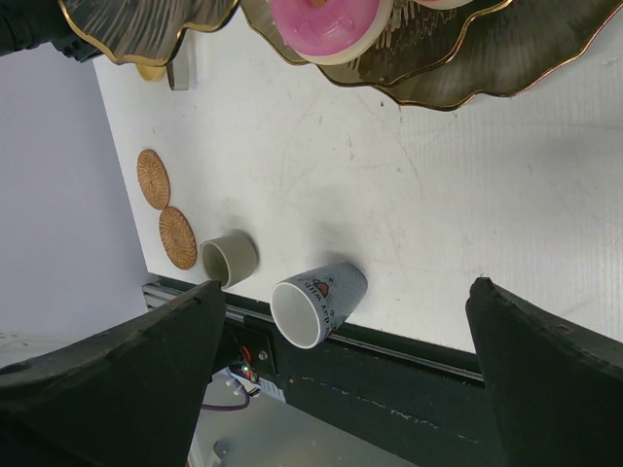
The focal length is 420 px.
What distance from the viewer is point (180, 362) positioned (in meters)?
0.11

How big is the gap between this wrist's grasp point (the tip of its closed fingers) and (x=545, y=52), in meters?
0.21

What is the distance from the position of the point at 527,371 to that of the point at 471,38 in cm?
25.2

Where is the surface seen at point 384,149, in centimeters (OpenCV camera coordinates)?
(6.9, -7.8, 38.5)

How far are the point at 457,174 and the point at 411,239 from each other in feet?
0.26

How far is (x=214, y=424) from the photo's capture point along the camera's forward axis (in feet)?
2.68

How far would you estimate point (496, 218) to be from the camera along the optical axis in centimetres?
32.8

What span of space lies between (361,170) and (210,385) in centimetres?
52.8

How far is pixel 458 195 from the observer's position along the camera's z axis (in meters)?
0.35

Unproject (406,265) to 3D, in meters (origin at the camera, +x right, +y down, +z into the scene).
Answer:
(0.093, 0.031, 0.403)

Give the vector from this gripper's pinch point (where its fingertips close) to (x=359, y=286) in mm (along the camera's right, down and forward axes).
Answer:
(39, 36, 286)

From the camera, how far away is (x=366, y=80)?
228mm

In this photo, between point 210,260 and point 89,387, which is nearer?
point 89,387

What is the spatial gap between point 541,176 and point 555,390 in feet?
0.84

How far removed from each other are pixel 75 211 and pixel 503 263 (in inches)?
29.24

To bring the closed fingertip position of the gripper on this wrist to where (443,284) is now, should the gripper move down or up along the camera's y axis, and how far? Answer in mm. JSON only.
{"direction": "down", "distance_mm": 28}

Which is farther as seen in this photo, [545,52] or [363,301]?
[363,301]

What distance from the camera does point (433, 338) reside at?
0.40 metres

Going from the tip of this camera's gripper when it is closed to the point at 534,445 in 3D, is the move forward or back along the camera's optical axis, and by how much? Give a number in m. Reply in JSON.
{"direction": "back", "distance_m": 0.057}

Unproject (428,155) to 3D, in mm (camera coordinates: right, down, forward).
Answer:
(102, -68, 356)

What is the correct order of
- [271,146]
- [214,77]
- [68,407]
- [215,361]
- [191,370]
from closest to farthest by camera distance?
1. [68,407]
2. [191,370]
3. [271,146]
4. [214,77]
5. [215,361]

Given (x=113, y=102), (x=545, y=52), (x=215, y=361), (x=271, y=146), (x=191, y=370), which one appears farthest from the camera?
(x=113, y=102)

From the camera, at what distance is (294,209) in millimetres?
494

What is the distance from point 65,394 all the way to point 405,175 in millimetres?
342

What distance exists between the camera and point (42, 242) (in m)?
0.77

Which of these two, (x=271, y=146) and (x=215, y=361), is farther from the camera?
(x=215, y=361)

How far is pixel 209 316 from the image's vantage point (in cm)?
13.6
